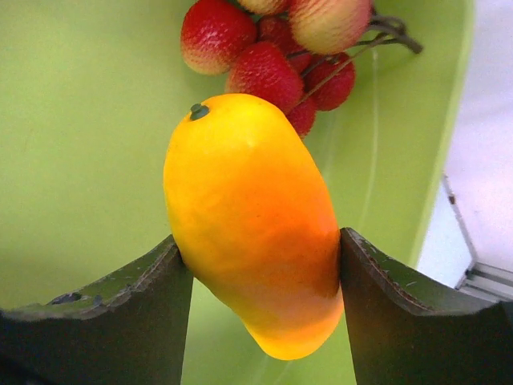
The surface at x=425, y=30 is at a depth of 0.21 m.
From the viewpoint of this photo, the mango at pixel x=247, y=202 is 0.10 m away.
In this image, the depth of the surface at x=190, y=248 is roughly 0.11 m.
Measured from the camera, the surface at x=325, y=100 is 0.21 m away.
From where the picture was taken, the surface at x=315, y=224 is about 0.12 m away.
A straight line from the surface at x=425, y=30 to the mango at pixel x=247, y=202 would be 0.19 m long.
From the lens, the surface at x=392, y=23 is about 0.20 m away.
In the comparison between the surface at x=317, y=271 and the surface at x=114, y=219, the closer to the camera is the surface at x=317, y=271.
